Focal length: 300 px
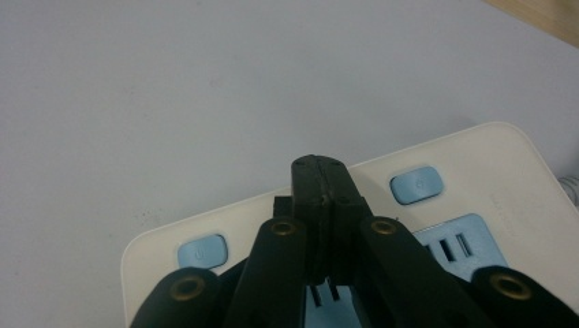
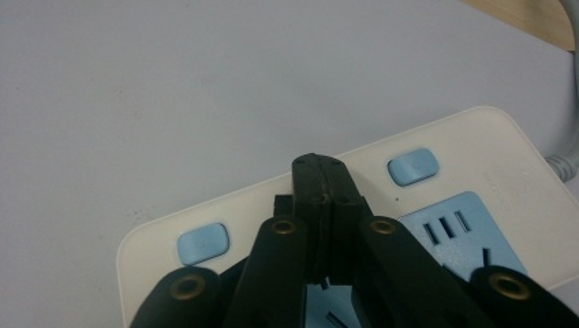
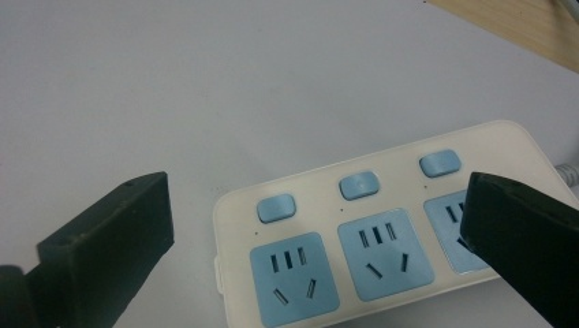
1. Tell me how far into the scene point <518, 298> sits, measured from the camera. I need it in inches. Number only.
5.6
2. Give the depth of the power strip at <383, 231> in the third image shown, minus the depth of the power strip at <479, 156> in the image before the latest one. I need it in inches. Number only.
0.8
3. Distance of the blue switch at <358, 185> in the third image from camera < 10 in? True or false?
True.
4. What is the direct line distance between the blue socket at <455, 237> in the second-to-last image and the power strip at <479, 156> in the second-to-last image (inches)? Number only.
1.4
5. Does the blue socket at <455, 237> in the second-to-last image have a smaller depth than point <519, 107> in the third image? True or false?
True.
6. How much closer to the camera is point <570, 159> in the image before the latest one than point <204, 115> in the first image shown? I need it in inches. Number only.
1.5
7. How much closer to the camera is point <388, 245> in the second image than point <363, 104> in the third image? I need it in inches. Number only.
5.4
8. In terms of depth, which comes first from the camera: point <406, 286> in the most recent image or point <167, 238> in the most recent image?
point <167, 238> in the most recent image
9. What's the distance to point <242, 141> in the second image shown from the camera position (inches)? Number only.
6.1
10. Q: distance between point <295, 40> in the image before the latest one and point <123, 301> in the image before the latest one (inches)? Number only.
6.2
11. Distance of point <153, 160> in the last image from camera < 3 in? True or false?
False.
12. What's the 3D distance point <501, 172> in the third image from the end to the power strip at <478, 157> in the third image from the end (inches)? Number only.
0.4
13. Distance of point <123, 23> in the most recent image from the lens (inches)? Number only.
10.5
